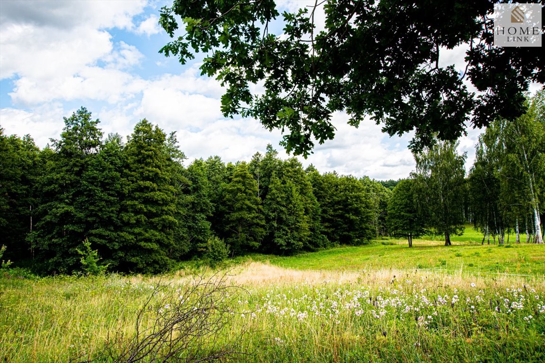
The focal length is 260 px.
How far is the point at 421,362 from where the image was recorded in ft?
10.1

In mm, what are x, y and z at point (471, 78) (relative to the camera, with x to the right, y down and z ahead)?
(3228, -1670, 4188)

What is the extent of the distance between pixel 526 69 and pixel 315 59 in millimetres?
3288

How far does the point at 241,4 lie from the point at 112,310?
22.3 ft

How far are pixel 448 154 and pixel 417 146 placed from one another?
30.3 meters

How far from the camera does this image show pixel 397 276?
8.79 metres

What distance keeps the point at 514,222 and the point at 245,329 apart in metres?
31.9

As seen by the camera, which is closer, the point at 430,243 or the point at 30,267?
the point at 30,267

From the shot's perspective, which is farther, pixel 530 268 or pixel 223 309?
pixel 530 268

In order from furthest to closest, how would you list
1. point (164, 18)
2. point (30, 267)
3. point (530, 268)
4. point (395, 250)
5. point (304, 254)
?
point (304, 254), point (395, 250), point (30, 267), point (530, 268), point (164, 18)

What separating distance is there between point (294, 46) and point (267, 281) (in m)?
9.56

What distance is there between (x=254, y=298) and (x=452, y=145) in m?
32.0

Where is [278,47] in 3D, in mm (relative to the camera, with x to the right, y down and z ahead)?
(95, -1997, 3828)

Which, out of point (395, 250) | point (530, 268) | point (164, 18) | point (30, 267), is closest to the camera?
point (164, 18)

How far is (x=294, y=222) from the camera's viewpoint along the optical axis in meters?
37.3

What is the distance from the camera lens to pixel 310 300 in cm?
648

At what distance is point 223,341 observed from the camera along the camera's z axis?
3990mm

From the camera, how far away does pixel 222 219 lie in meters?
37.2

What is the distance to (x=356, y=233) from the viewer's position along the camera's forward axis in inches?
1781

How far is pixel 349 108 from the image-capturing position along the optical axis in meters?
5.30

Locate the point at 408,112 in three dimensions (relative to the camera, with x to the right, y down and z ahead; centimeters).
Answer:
(250, -127, 475)

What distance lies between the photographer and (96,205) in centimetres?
2173

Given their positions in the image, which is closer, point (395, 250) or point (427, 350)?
point (427, 350)
